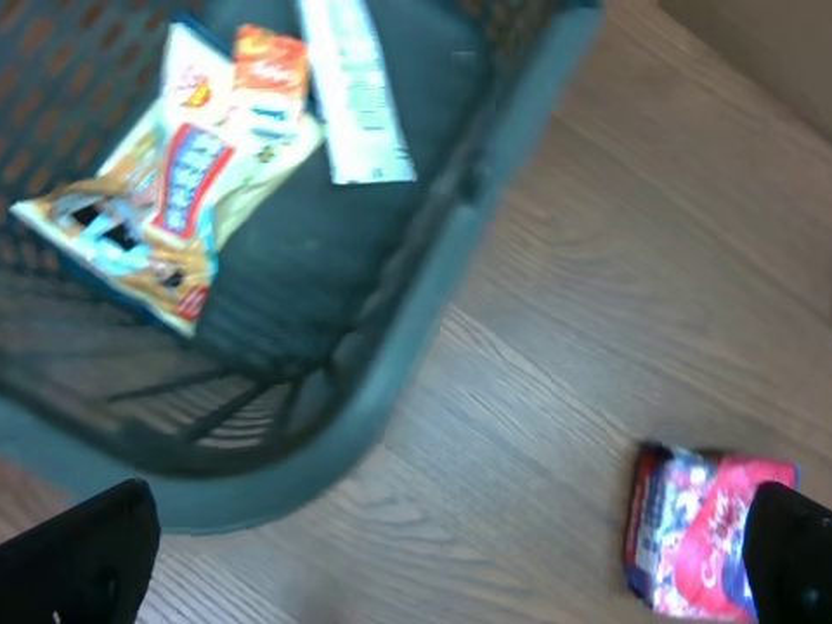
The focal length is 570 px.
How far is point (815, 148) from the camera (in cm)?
57.9
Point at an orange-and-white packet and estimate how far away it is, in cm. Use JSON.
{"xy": [269, 54], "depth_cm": 41.1}
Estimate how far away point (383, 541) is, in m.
0.46
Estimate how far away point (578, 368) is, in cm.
50.9
